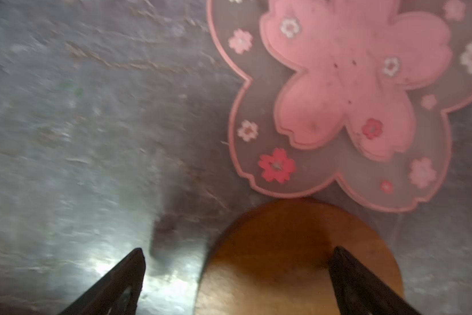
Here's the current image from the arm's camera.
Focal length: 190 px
From the current fingertip position, the pink flower coaster @ column 359, row 61 is reached by moving 65 mm right, 82 mm up and 48 mm forward.
The gripper-frame move from the fingertips to the brown disc @ column 265, row 283 is 15 mm right, 7 mm down and 6 mm back.
